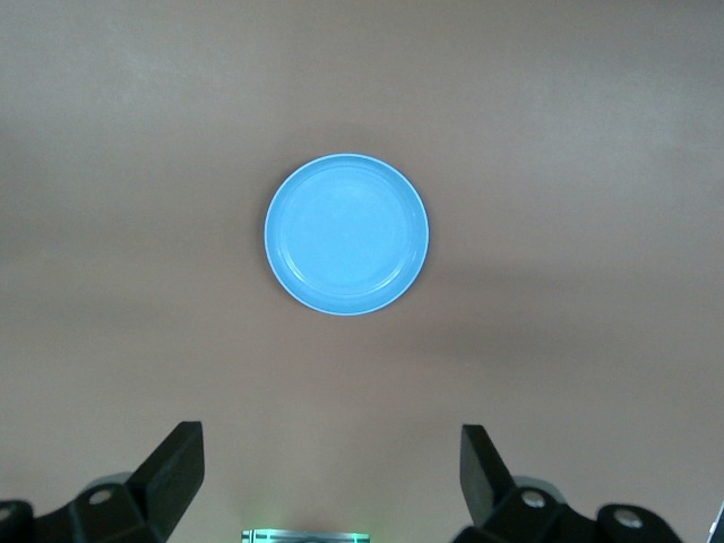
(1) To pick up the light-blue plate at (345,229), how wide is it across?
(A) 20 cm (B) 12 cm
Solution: (A)
